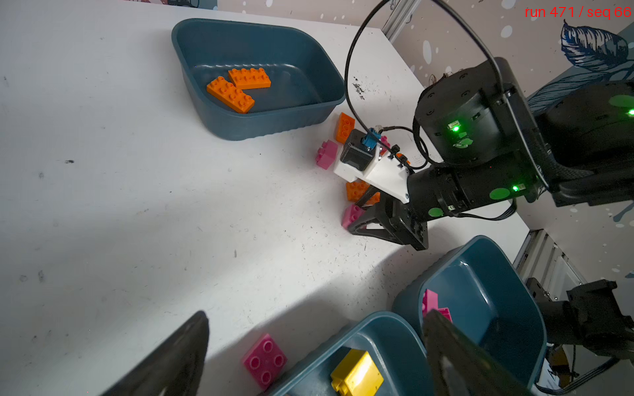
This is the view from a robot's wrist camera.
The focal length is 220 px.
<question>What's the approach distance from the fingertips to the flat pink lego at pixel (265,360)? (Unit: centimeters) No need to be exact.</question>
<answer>6 cm</answer>
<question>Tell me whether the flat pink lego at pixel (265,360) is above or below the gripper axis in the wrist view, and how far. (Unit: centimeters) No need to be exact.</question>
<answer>14 cm down</answer>
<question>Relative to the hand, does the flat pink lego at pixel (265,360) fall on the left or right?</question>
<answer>left</answer>
